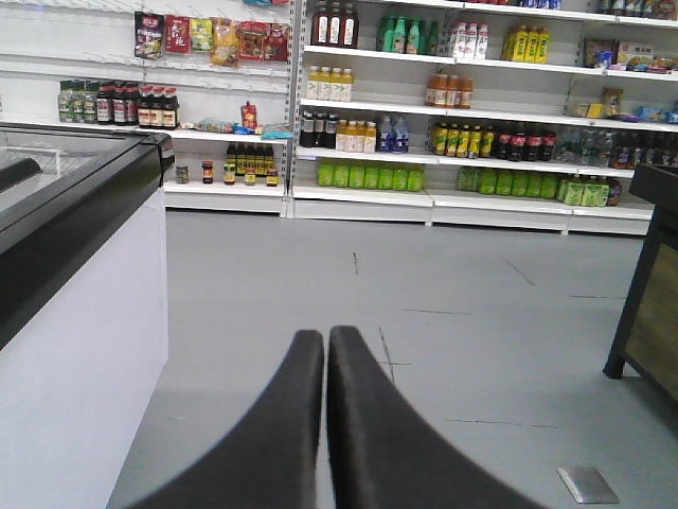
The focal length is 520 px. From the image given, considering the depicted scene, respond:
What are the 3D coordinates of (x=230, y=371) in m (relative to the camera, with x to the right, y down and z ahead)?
(-0.305, 0.442, 1.671)

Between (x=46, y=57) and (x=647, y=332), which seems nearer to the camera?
(x=647, y=332)

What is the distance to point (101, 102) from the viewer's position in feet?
9.950

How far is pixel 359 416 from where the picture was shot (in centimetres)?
8.4

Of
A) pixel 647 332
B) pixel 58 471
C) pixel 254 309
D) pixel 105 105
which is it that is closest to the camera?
pixel 58 471

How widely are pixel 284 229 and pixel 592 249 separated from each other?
1.832 m

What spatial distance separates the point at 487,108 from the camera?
3.468 meters

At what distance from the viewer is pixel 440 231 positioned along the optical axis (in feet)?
10.497

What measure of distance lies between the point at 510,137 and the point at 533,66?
43.8 centimetres

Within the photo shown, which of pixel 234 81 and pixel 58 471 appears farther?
pixel 234 81

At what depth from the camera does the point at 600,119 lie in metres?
3.283

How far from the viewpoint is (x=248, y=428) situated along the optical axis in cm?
7.8

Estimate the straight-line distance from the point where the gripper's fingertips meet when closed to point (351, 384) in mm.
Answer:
27

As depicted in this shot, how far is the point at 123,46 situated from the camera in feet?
10.383

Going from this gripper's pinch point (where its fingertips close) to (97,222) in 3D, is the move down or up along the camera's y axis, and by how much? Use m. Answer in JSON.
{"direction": "up", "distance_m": 0.043}

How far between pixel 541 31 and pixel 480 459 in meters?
2.631

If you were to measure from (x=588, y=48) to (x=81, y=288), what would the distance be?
11.371 ft

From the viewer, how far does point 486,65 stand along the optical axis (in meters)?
3.075

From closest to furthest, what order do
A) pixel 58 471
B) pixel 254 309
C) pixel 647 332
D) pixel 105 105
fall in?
pixel 58 471 → pixel 647 332 → pixel 254 309 → pixel 105 105

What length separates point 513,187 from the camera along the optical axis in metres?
3.496

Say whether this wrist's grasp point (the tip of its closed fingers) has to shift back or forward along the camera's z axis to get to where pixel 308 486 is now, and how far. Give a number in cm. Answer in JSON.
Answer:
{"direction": "back", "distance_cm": 5.7}

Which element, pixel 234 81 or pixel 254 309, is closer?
pixel 254 309

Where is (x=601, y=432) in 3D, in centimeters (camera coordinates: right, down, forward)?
(80.9, 58.7, 155.7)

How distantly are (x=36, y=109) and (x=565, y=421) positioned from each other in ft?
10.758

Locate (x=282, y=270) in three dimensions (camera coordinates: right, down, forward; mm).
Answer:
(-208, 180, 2455)

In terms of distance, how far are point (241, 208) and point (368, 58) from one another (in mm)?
1226

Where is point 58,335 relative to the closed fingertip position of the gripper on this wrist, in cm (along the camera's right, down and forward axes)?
(-29.4, 8.3, 46.0)
